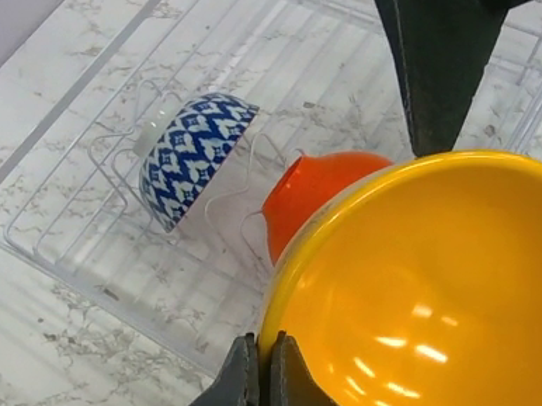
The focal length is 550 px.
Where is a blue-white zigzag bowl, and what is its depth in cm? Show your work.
Location: (197, 160)
Endpoints: (149, 207), (230, 95)
Size in the image = sqrt((230 - 149)^2 + (207 - 95)^2) = 138 px
Actual size ≈ 9.6 cm
Depth = focal length * actual size / size in the image = 550 * 9.6 / 138 = 38.3 cm
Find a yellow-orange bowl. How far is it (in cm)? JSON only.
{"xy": [462, 308], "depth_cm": 18.0}
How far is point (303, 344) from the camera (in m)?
0.17
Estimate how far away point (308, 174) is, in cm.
34.5
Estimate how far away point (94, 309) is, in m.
0.46
